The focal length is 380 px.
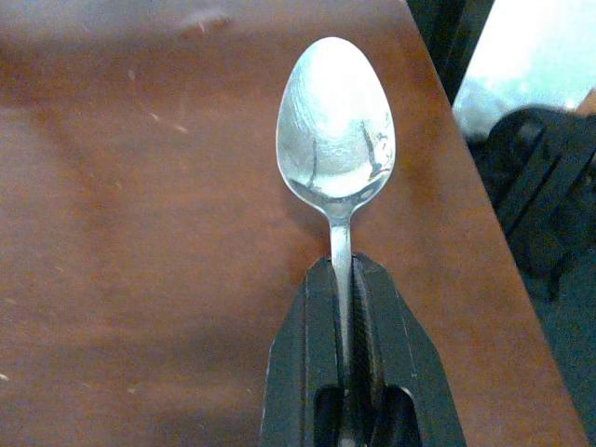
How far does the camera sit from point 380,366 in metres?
0.07

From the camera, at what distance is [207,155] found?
0.16 meters

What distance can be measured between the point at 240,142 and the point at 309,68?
42 millimetres

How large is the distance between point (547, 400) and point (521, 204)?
71.5 centimetres

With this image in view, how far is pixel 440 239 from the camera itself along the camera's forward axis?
132 millimetres

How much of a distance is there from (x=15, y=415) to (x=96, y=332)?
3.0 cm

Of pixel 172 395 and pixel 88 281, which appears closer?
pixel 172 395

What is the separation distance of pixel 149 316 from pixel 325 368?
73 mm

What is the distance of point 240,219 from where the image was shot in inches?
5.35

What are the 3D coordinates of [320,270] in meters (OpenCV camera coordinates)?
(0.006, 0.013, 0.095)

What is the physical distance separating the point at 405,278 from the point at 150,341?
0.262 feet

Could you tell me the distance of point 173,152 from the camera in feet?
0.52

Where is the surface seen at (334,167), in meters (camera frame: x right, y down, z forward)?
(0.012, -0.017, 0.124)

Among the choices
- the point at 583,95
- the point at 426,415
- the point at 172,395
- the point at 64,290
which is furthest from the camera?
the point at 583,95

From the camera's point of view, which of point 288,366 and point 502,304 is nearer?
point 288,366

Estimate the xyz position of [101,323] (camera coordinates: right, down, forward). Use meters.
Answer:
(-0.063, 0.034, 0.121)

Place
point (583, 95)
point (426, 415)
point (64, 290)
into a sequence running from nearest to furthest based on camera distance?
point (426, 415)
point (64, 290)
point (583, 95)

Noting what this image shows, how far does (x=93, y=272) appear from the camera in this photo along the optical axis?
129 mm

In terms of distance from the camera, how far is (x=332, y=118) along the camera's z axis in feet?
0.41

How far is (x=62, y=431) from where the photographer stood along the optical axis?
11.2 centimetres

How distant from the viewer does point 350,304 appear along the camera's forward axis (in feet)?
0.29

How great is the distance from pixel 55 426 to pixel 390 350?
10.5 cm
